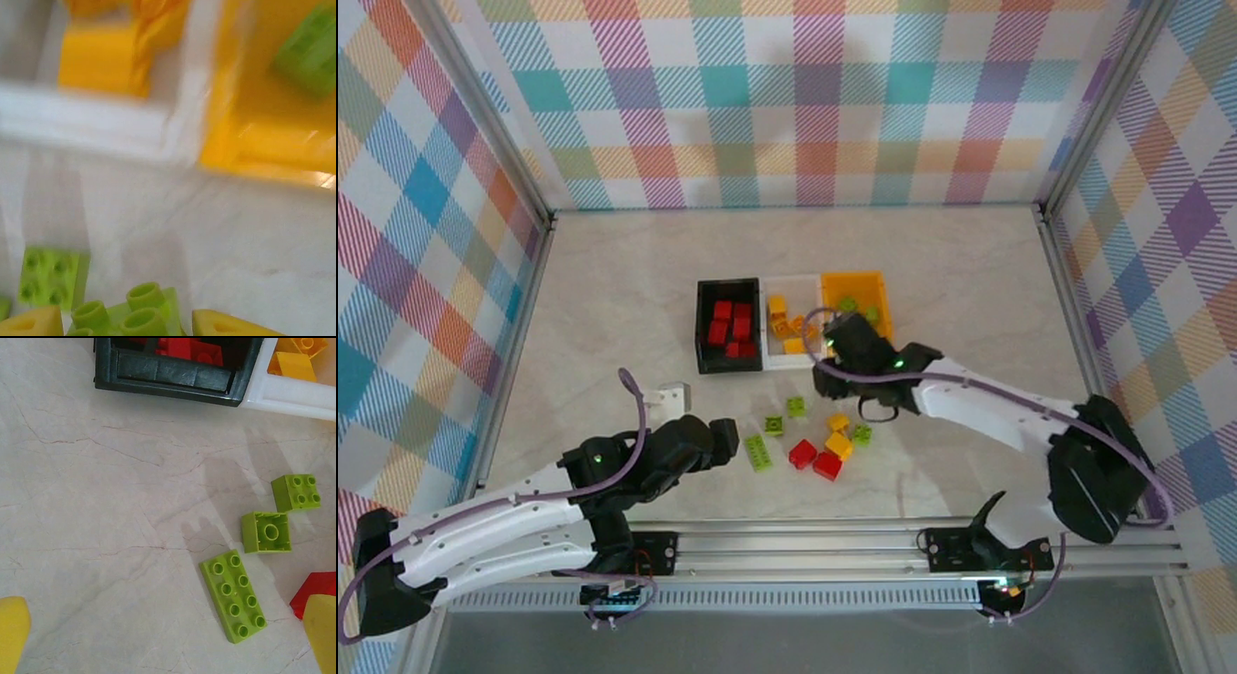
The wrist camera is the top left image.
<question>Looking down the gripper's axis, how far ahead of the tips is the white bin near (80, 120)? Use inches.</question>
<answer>Estimated 4.0 inches.</answer>
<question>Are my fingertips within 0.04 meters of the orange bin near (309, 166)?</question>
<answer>nope</answer>
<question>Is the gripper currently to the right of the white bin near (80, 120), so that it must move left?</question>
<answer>yep</answer>
